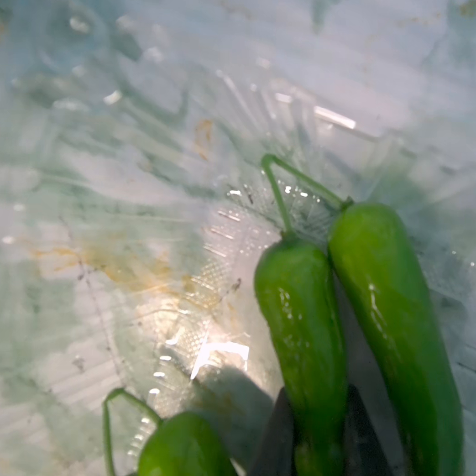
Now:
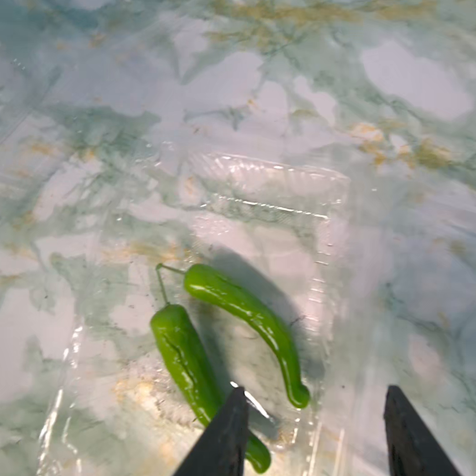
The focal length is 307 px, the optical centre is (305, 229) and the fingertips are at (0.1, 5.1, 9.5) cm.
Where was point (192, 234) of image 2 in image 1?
[205, 247]
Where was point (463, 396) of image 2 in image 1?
out of view
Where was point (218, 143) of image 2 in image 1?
[275, 54]
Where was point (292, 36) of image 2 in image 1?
out of view
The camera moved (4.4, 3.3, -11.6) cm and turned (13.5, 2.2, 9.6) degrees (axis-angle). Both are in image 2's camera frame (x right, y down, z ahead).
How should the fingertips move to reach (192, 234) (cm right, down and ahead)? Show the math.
Match in image 1: (205, 247)
Lens distortion: small
Corrected for the turn = (205, 247) rotated by (-13.5, -2.2, -9.6) degrees = (197, 341)
Disparity in y = 341 − 234 = 107 px
Pixels from centre = 341 − 229 = 112 px
Depth = (focal length × move down − pixels from centre × move ahead) / disparity = (307 × 3.3 − 112 × (-11.6)) / 107 = (1013.1 − (-1299.2)) / 107 = 2312.3 / 107 = 21.6 cm
Right of the camera = (x − centre x) × depth / focal length = (192 − 305) × 21.6 / 307 = -8.0 cm
Down from the camera = (y − centre y) × depth / focal length = (234 − 229) × 21.6 / 307 = 0.4 cm
Offset = (right, down, depth) − fingertips = (-8.0, 0.4, 21.6) − (0.1, 5.1, 9.5) = (-8.1, -4.7, 12.1) cm
Would closing now pinch that exact spot? no
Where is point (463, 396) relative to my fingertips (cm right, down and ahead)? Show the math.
Match in image 1: out of view, so can't triangulate
Depth by eye ≈ 18.0 cm
Right of the camera ≈ 9.2 cm
Down from the camera ≈ 9.1 cm
Offset = (right, down, depth) − fingertips = (9.2, 9.1, 18.0) − (0.1, 5.1, 9.5) = (9.1, 4.0, 8.5) cm
Would closing now pinch that exact spot? no
